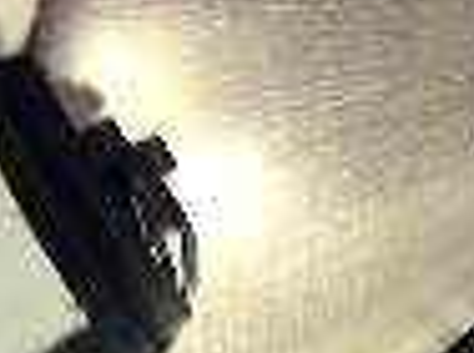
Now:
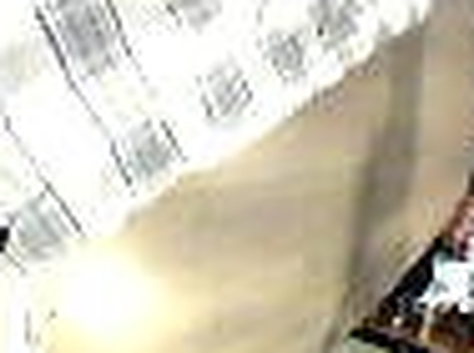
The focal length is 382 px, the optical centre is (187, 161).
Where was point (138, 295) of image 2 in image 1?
[285, 198]
